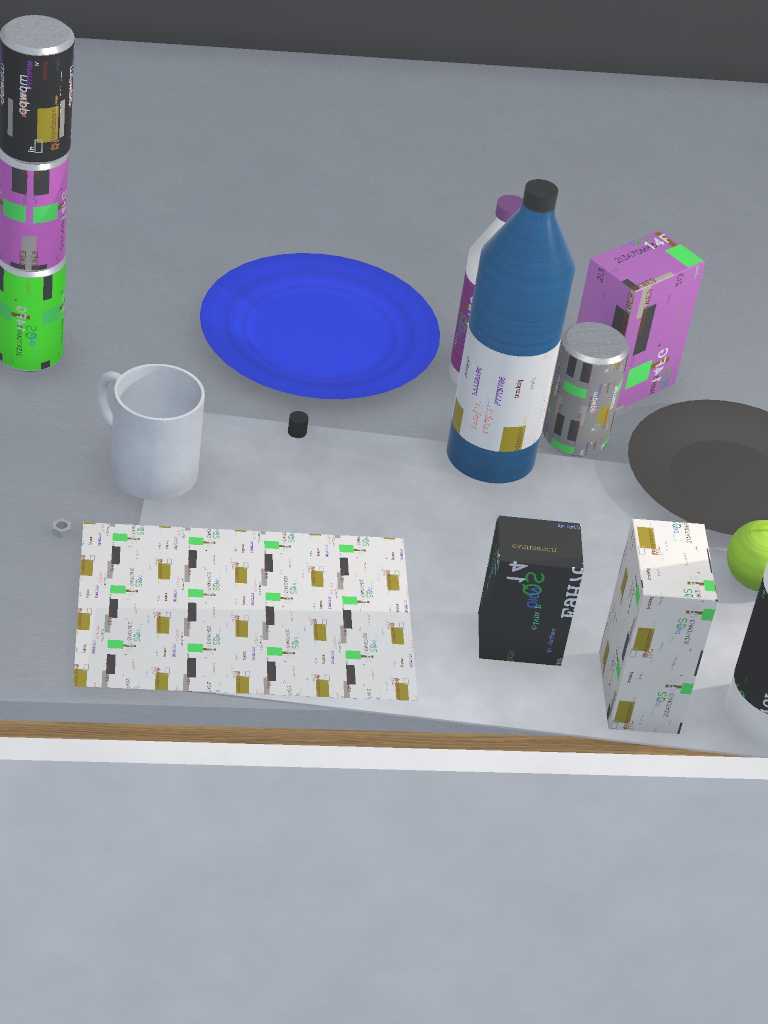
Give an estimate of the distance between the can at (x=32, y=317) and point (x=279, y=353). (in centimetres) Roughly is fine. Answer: 26 centimeters
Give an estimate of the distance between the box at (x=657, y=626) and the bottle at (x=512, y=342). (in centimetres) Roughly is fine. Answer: 34 centimeters
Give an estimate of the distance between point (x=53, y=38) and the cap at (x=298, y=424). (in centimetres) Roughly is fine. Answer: 44 centimeters
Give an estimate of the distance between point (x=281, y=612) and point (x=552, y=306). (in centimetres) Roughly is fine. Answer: 37 centimeters
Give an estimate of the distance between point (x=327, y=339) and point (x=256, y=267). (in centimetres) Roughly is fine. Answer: 13 centimeters
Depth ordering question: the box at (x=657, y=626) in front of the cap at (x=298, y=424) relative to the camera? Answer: yes
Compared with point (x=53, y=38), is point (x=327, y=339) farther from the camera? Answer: yes
